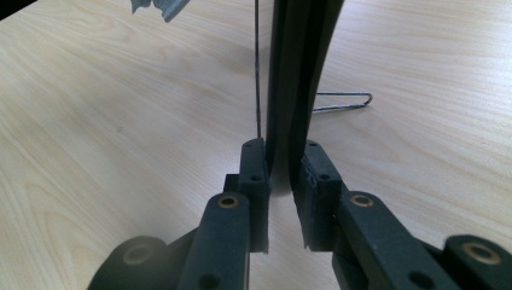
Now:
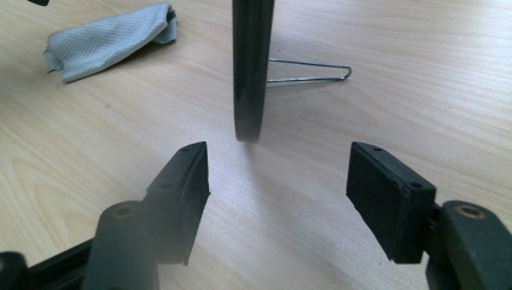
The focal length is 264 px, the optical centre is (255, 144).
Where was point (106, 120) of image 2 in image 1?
[117, 145]
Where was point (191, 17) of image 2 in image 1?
[205, 35]
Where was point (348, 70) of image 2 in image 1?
[368, 97]
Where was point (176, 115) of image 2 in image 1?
[187, 142]
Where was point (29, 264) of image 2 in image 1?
out of view
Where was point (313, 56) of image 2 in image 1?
[330, 79]
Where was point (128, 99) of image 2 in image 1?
[139, 123]
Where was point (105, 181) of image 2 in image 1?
[113, 212]
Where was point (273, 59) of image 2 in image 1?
hidden
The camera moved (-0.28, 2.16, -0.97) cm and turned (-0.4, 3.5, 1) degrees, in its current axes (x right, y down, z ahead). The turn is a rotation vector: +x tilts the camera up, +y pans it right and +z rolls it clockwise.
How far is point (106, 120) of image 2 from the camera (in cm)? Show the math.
Match in image 1: (117, 145)
Lens distortion: small
With the camera's turn undone = (117, 145) rotated by (0.4, -3.5, -1) degrees = (96, 146)
Disparity in y = 146 - 120 = 26 px
Pixels from centre = 146 - 144 = 2 px
Depth = (focal length · move down - pixels from centre · move ahead) / disparity = (264 · 2.16 - 2 · (-0.97)) / 26 = (570.24 - (-1.94)) / 26 = 572.18 / 26 = 22.0 cm
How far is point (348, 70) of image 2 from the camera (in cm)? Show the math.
Match in image 1: (368, 97)
Lens distortion: small
With the camera's turn undone = (368, 97) rotated by (0.4, -3.5, -1) degrees = (349, 94)
Disparity in y = 94 - 70 = 24 px
Pixels from centre = 94 - 144 = -50 px
Depth = (focal length · move down - pixels from centre · move ahead) / disparity = (264 · 2.16 - (-50) · (-0.97)) / 24 = (570.24 - 48.5) / 24 = 521.74 / 24 = 21.7 cm
